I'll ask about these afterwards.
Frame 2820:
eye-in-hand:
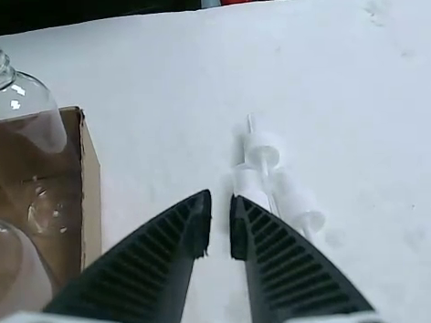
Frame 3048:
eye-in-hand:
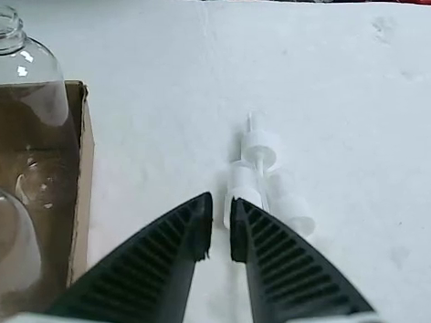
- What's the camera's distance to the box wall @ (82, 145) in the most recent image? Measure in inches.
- About 8.9 inches
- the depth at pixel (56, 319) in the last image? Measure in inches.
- About 3.1 inches
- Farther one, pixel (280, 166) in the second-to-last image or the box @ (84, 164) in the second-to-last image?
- Pixel (280, 166) in the second-to-last image
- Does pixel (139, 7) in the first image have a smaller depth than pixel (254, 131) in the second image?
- No
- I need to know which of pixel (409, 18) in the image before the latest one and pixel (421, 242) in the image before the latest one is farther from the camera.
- Pixel (409, 18) in the image before the latest one
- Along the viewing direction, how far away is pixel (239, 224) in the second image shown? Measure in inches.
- About 5.1 inches
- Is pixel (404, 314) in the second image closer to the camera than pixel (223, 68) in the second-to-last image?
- Yes
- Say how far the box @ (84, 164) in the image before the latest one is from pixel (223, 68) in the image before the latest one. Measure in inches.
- About 7.3 inches
